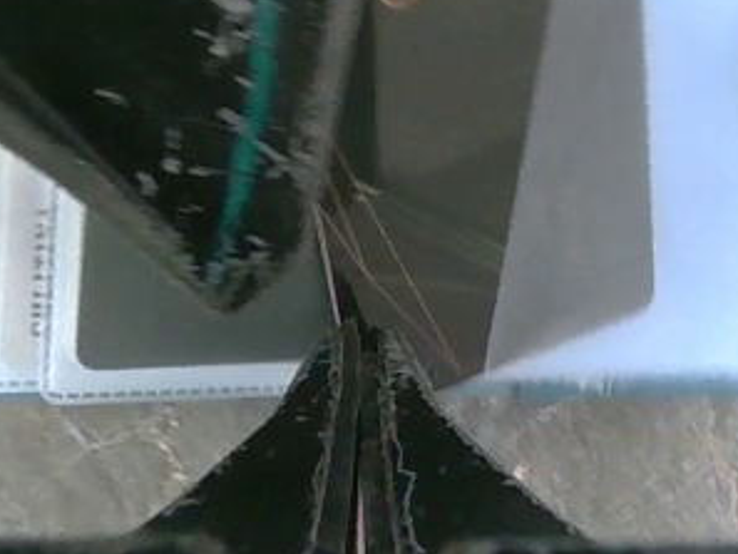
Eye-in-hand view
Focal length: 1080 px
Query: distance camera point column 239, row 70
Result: 4.0 in.
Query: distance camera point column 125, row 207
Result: 4.1 in.
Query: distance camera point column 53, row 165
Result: 3.8 in.
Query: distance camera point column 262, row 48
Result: 3.9 in.
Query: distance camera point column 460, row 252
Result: 6.1 in.
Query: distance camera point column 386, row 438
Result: 4.0 in.
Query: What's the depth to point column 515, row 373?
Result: 7.0 in.
